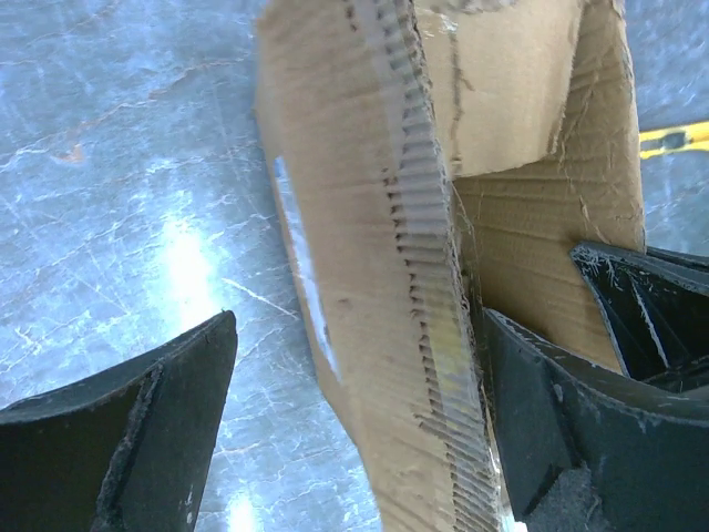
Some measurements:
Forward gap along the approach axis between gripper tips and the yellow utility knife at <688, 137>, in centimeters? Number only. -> 27.0
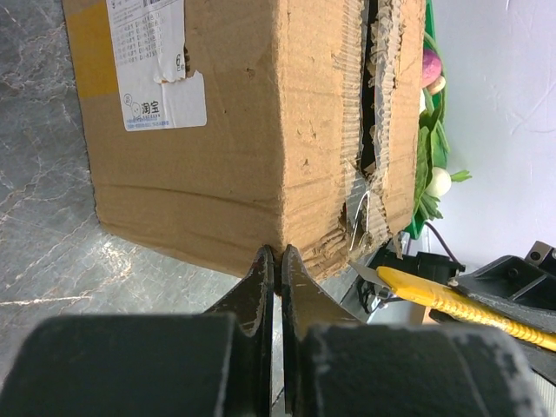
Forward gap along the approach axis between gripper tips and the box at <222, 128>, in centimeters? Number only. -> 3.5
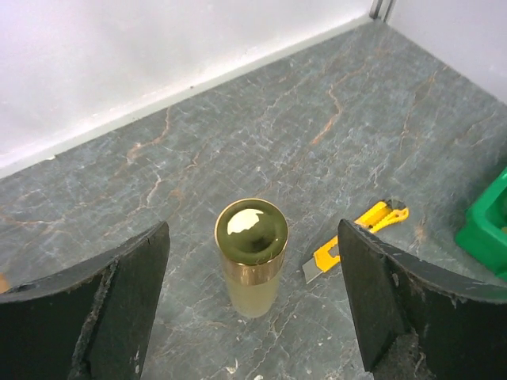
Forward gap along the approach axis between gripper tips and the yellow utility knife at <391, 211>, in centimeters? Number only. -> 12.7
